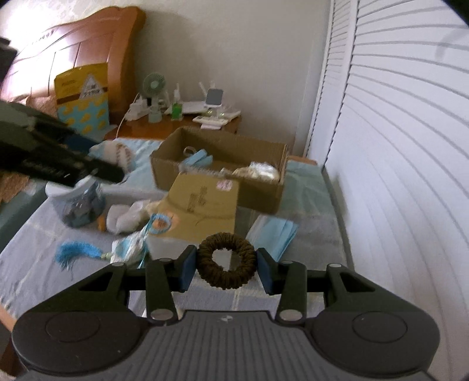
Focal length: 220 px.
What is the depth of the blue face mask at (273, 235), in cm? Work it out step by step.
Actual size ≈ 5.4 cm
Edge pixels: (253, 223), (288, 244)
Size in the image = √((288 - 253)² + (244 - 223)²) = 41 px
Depth = focal length × actual size / size in the image = 220 × 5.4 / 41 = 29.0 cm
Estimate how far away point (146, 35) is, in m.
0.796
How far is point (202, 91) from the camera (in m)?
0.949
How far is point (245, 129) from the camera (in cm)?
103.4
